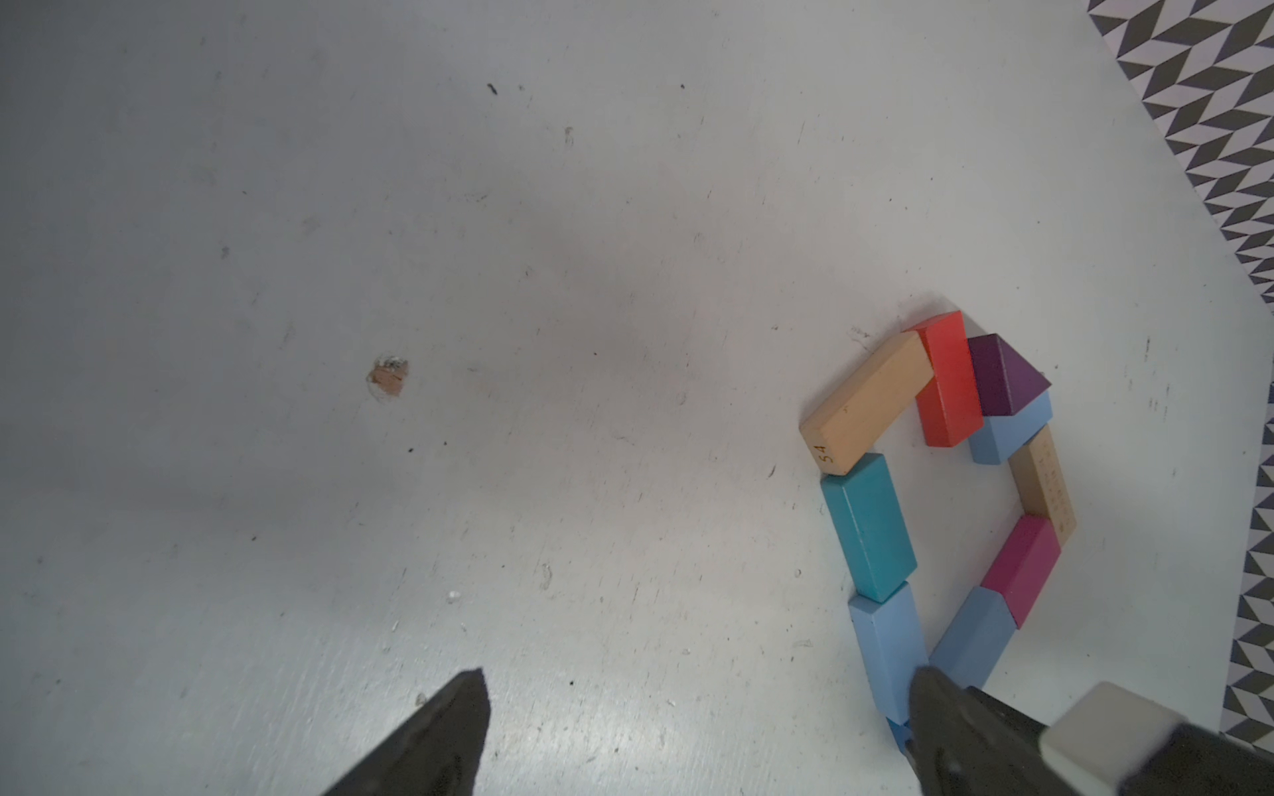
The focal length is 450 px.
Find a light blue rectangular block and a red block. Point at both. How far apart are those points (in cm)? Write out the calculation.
Light blue rectangular block: at (1002, 435), depth ~ 25.2 cm
Red block: at (949, 404), depth ~ 23.2 cm
Gap across the image ~ 4.6 cm
Depth gap = 25.2 - 23.2 = 2.0 cm
Distance = sqrt(gap across the image**2 + depth gap**2) = sqrt(4.6**2 + 2.0**2) = 5.0 cm
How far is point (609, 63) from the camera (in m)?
0.166
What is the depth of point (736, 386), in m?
0.192
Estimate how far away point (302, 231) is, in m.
0.126
